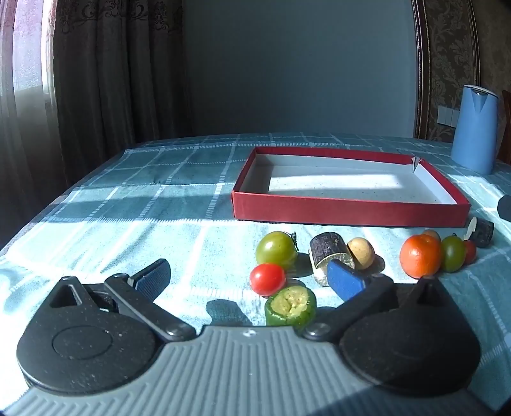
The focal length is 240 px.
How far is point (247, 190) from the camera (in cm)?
32.1
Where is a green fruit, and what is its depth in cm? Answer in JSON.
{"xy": [451, 243], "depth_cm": 16.3}
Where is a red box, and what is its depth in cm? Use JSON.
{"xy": [306, 185], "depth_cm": 34.1}
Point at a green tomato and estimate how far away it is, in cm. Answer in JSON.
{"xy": [275, 249], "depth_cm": 18.6}
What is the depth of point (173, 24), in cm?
102.2
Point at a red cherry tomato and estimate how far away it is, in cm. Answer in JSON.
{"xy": [268, 276], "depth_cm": 16.8}
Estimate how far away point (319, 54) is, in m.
0.975
